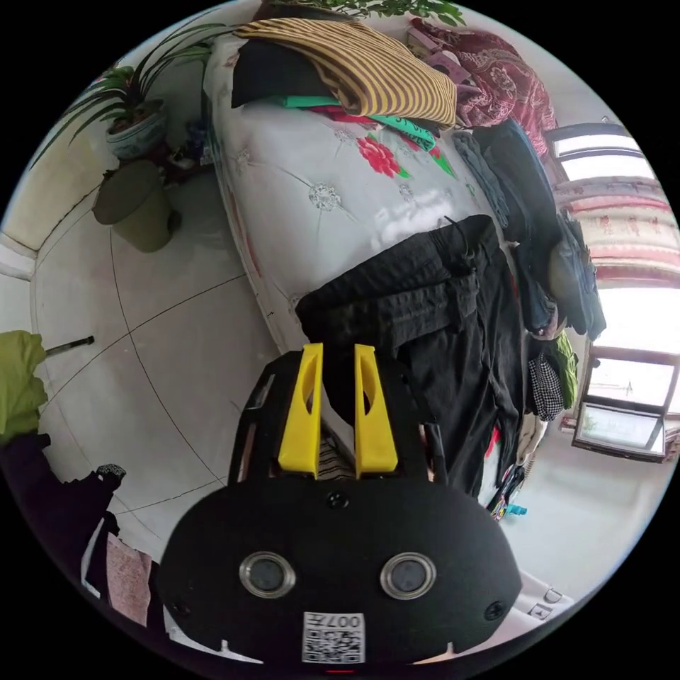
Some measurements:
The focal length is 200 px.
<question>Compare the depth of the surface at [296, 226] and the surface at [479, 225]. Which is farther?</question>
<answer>surface at [479, 225]</answer>
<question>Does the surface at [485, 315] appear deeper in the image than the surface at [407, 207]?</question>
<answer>Yes</answer>
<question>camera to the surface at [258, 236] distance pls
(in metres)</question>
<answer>0.220</answer>
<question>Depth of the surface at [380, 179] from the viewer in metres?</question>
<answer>0.246</answer>
